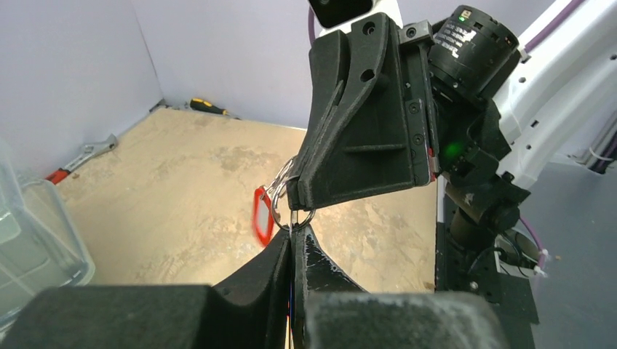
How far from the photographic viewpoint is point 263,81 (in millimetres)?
754

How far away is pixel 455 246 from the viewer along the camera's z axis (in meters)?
0.462

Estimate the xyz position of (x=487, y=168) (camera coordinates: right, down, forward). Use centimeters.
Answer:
(15.8, -0.8, 28.3)

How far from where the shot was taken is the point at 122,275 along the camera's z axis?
17.77 inches

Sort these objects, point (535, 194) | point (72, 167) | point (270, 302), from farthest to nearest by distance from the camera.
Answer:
point (72, 167), point (535, 194), point (270, 302)

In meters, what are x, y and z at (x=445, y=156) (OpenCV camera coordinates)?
(0.119, -0.018, 0.281)

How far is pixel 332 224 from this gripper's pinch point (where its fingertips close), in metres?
0.379

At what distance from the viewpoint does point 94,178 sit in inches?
24.17

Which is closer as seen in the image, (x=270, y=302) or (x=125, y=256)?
(x=270, y=302)

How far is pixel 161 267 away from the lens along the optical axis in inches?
18.14

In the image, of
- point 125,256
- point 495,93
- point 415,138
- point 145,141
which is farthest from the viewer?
point 145,141

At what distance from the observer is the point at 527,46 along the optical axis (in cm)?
28.1

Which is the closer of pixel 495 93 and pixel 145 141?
pixel 495 93

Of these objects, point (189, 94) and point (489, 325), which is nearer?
point (489, 325)

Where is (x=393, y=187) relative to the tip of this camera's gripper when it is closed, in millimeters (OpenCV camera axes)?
(51, -19, 19)

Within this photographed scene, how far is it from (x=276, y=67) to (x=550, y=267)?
635 mm

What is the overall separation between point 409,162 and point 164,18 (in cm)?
78.0

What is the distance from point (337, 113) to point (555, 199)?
1.894ft

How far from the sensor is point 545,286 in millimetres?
423

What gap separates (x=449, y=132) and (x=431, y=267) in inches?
10.17

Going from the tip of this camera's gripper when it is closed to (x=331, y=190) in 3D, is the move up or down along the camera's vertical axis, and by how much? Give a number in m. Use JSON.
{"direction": "up", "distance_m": 0.018}

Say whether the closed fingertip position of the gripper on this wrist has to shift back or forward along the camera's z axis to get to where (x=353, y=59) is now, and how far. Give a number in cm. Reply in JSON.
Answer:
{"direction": "forward", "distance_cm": 2.6}

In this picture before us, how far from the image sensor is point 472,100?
24.5 centimetres

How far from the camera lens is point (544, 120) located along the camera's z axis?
0.334 meters

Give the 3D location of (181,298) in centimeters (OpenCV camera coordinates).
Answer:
(-1.4, 1.3, 3.3)

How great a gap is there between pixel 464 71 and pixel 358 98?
0.127 m

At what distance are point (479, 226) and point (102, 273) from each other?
53.4cm
